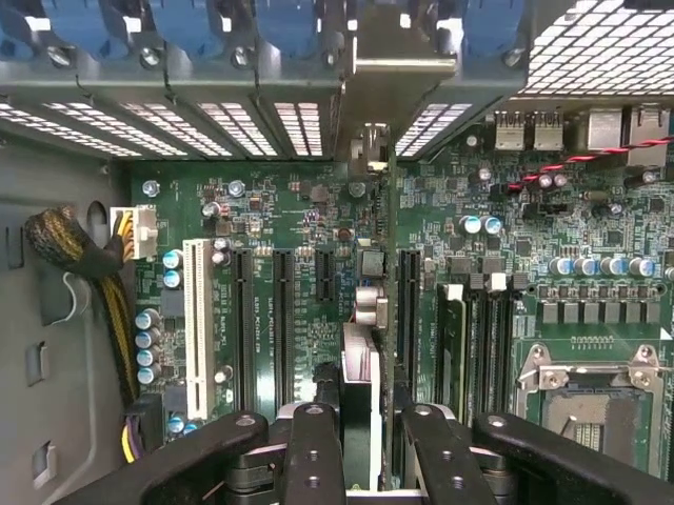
What distance is the green motherboard at (306,225) from the camera at?
Its depth is about 20.3 cm.

whats closer to the camera the gpu at (360,368) or the processor socket at (595,400)
Closer: the gpu

Quick one: depth of point (259,332)?
20.6 cm.

In three-dimensional space, how far apart are the processor socket at (595,400) and the gpu at (360,368)?
Straight line: 15.5 cm.

From the camera, how far is point (410,145)?
Around 16.4 cm.

Need the farther of point (373,403) and point (605,146) from the camera.
Point (605,146) is farther.

How far back from the lens is point (235,106)?
Its depth is about 11.1 cm.

